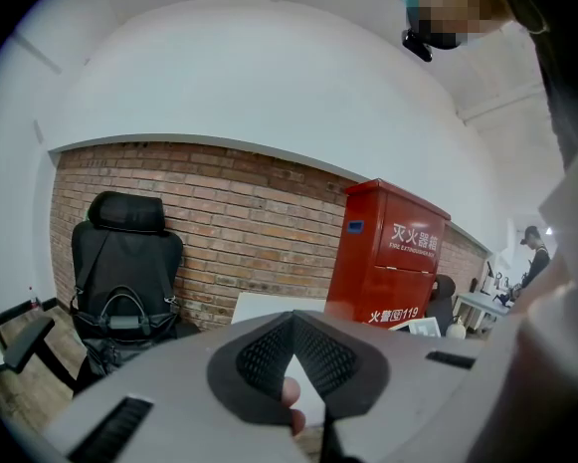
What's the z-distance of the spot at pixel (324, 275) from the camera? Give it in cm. 80.7 centimeters
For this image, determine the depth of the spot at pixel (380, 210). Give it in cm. 34.8 centimeters
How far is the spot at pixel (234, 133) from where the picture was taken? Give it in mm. 546 millimeters
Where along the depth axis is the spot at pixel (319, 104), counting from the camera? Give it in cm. 58.6 centimeters
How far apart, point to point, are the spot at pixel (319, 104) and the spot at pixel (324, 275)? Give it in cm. 88.0 centimeters
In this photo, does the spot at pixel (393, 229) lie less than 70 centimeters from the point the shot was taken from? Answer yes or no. yes
